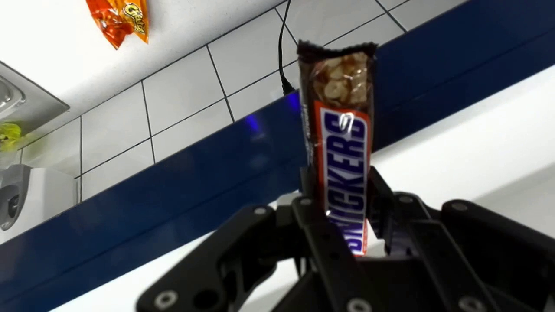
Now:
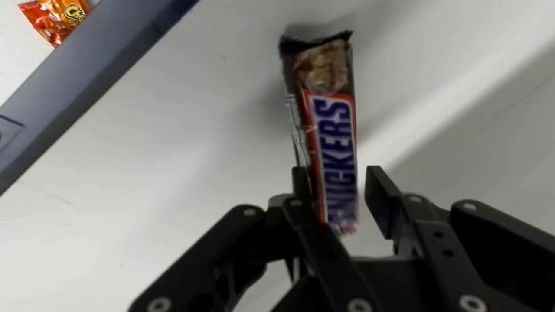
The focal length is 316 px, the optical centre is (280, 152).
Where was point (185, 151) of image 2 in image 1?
hidden
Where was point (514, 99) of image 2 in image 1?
[499, 199]
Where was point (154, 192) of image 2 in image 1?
hidden
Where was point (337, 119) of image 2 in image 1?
moved
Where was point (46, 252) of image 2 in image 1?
hidden
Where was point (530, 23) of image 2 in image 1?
[526, 162]
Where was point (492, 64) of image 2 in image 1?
[493, 182]
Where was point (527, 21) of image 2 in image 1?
[524, 161]
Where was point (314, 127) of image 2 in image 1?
moved
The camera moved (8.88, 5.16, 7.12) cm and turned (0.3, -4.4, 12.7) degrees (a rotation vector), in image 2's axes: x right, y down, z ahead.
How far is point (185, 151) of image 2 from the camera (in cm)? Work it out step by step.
In image 1: hidden, so can't triangulate
Depth by eye ≈ 16.5 cm
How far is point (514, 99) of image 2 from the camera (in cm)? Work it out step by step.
In image 1: (499, 199)
Lens distortion: small
Without the rotation = (499, 199) rotated by (-0.3, 4.4, -12.7) degrees = (543, 148)
Disparity in y = 148 − 99 = 49 px
Pixels from centre = 148 − 152 = -4 px
Depth = (focal length × move down − pixels from centre × move ahead) ÷ disparity = (316 × 5.16 − (-4) × 7.12) ÷ 49 = (1630.56 − (-28.48)) ÷ 49 = 1659.04 ÷ 49 = 33.9 cm
